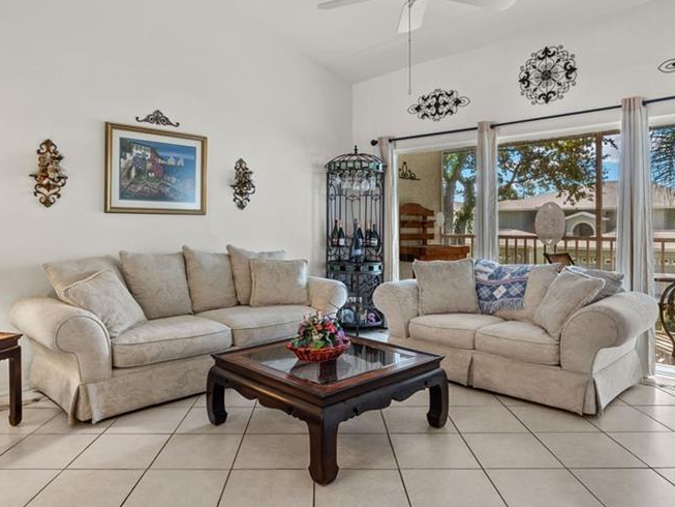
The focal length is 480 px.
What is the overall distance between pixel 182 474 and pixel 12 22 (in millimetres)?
3282

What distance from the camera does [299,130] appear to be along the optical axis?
5432mm

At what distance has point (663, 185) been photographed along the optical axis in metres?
4.19

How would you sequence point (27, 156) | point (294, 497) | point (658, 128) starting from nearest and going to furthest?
point (294, 497), point (27, 156), point (658, 128)

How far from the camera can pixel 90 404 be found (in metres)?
2.88

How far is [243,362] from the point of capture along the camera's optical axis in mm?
2748

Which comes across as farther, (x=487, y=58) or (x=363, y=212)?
(x=363, y=212)

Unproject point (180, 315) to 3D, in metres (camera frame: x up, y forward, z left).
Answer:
(-0.49, 3.87, 1.27)

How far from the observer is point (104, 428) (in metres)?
2.88

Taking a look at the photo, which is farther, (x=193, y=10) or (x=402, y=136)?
(x=402, y=136)

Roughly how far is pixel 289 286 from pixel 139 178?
1620 mm

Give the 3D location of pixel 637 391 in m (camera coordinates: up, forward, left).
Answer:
(-0.99, 3.68, -2.17)

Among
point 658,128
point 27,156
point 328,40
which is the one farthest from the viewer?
point 328,40

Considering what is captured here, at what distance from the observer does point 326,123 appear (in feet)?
18.8

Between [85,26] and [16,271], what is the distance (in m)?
1.98

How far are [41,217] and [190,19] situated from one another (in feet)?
7.39

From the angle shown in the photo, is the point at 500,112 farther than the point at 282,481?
Yes

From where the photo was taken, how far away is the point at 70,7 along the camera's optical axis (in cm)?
358

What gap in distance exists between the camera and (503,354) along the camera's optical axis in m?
3.45

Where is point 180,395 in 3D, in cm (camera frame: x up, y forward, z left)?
(-96, 333, 108)

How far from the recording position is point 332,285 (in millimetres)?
4404

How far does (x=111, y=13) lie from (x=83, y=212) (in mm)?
1657

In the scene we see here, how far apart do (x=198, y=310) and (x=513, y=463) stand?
2.59 metres
